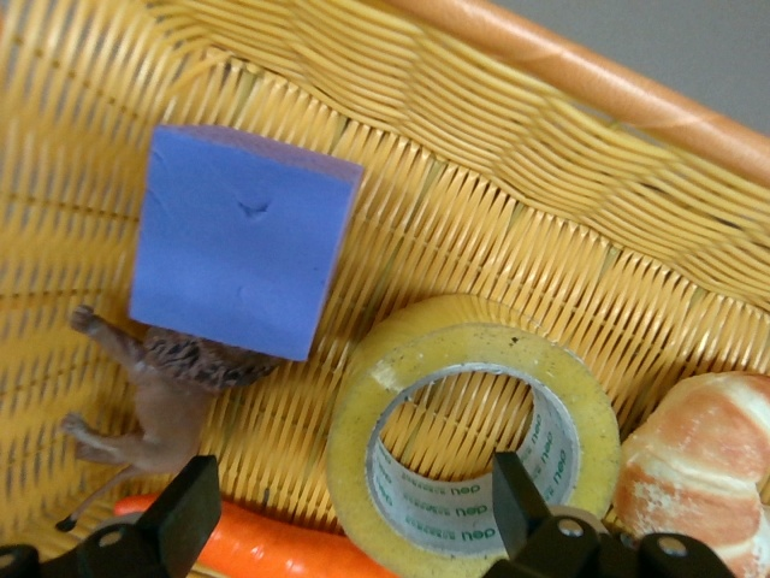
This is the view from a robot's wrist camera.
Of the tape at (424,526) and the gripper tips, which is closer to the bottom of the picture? the tape at (424,526)
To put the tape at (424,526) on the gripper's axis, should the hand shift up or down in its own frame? down
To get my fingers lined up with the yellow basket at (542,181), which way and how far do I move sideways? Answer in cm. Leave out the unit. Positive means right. 6.7
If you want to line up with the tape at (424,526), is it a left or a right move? right
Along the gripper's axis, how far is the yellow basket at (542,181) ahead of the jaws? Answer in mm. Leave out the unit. 16
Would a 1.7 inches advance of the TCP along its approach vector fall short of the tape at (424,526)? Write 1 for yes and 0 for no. 0
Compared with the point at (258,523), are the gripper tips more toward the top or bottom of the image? top
